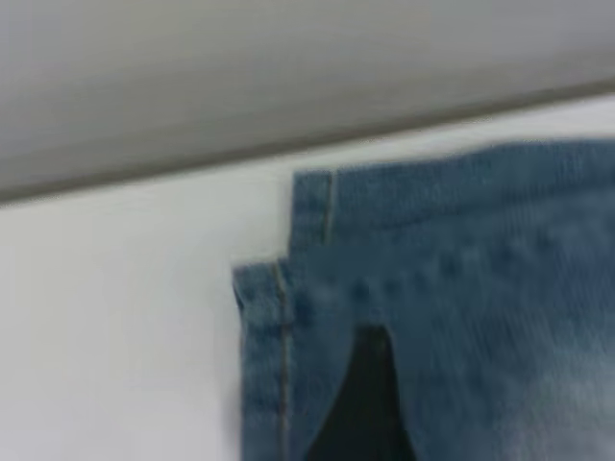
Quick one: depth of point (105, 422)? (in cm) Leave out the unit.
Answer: 22.0
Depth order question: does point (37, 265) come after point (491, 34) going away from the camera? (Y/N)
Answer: N.
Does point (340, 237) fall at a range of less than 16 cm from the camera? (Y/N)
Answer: N.
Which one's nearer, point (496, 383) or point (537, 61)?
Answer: point (496, 383)
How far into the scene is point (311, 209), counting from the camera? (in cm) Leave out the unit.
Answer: 25.2
